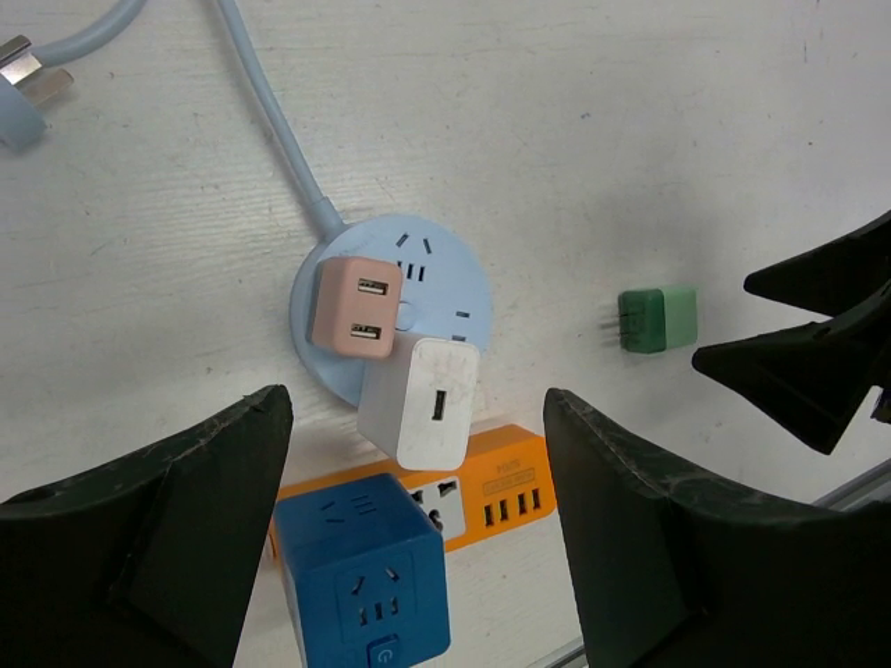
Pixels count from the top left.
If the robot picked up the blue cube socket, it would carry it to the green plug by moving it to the right in the frame.
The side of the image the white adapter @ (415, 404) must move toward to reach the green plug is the right.
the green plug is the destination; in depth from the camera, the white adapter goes farther
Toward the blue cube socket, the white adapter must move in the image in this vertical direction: down.
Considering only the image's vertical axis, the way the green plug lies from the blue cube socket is up.
